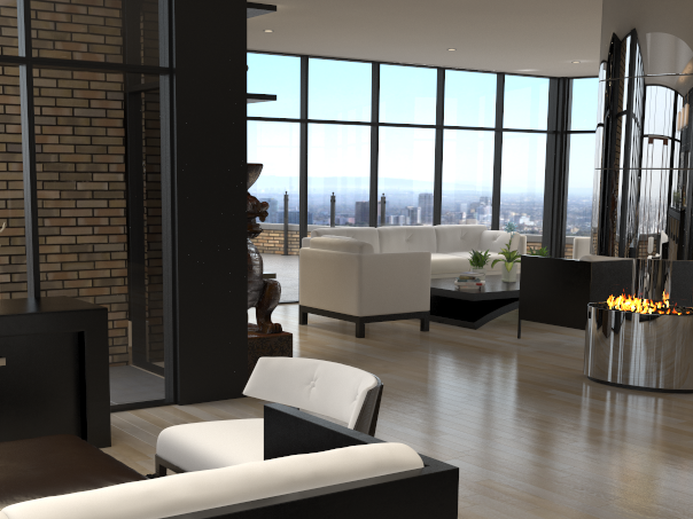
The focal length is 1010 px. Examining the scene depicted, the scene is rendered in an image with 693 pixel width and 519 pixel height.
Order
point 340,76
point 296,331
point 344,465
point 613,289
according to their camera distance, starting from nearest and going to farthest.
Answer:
point 344,465 < point 613,289 < point 296,331 < point 340,76

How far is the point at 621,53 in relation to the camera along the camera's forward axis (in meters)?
6.87

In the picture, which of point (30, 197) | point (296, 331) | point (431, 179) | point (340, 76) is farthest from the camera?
point (431, 179)

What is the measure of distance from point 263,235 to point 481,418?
5624 millimetres

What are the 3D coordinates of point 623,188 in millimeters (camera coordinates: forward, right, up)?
(6878, 1847, 467)

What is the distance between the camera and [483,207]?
13.1m

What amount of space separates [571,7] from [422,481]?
655 centimetres

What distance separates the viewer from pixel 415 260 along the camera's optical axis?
928 cm

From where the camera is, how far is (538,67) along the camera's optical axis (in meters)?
12.4

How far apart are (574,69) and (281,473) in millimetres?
11252

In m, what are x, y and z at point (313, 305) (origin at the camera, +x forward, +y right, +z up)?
(9.54, -0.31, -0.44)

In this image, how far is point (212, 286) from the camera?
6.29m

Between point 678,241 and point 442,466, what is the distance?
190 inches

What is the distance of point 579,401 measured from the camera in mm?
6508

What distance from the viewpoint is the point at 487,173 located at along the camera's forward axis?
13.1 m

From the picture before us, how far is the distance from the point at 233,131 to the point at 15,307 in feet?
6.09

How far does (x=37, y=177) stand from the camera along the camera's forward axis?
5710mm

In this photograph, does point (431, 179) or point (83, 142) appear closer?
point (83, 142)

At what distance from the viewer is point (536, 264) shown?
8.88 metres

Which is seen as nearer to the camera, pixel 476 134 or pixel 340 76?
pixel 340 76

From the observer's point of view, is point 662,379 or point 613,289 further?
point 613,289

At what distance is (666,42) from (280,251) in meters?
5.61

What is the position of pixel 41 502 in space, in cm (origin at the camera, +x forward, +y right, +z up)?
(188, -58, -46)
